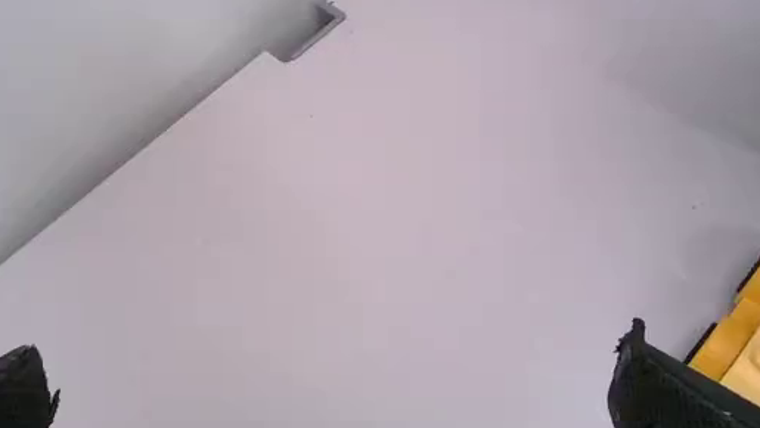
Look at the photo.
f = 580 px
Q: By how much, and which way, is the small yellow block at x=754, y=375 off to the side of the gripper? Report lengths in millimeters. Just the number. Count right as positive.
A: 168
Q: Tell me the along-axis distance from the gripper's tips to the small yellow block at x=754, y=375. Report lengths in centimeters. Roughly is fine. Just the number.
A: 10
